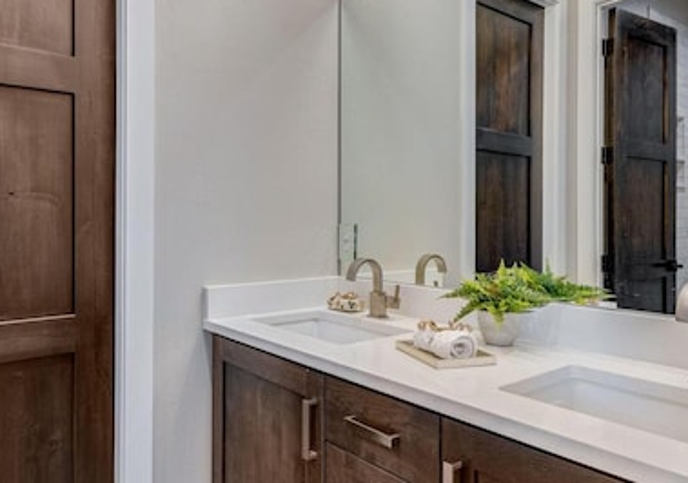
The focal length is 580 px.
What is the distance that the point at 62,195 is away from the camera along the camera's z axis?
146 centimetres

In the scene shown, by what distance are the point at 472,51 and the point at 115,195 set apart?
1.07 meters

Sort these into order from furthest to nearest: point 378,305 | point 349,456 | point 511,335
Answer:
point 378,305 → point 511,335 → point 349,456

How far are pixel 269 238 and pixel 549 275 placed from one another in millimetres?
830

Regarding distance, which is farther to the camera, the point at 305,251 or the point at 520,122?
the point at 305,251

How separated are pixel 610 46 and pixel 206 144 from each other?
3.52ft

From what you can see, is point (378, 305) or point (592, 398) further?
point (378, 305)

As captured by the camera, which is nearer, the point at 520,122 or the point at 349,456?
the point at 349,456

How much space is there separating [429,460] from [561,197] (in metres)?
0.78

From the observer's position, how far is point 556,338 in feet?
4.83

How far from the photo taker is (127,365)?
1.53m

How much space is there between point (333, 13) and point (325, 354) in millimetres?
1261

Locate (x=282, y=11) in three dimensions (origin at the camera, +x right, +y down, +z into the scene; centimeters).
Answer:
(-20, -73, 187)

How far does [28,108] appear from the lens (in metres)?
1.40

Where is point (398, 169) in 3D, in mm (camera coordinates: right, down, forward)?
(172, -231, 1903)

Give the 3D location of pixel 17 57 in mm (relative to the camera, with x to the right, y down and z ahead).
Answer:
(-792, -446, 1379)

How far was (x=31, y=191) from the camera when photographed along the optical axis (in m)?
1.41

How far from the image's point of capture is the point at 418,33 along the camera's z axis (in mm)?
1838

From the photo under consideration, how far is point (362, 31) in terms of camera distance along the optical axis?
6.47 ft

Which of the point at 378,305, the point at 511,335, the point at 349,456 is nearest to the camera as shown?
the point at 349,456

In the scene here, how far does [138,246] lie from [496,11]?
1158 mm

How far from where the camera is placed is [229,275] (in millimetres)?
1741

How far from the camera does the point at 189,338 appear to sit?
1659 mm
